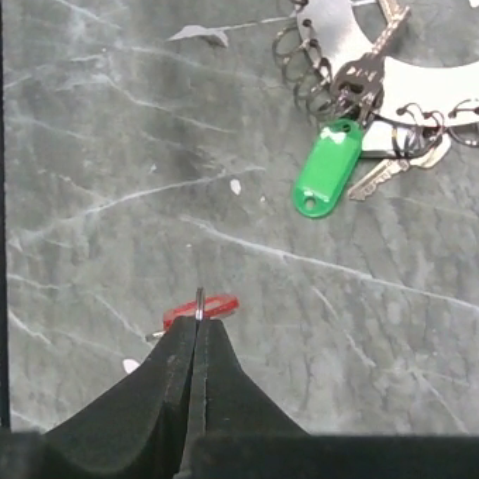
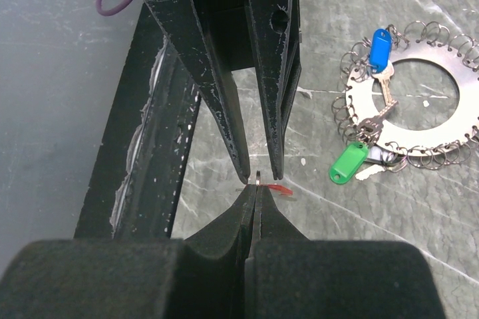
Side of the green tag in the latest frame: right.
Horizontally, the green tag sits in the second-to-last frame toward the right.
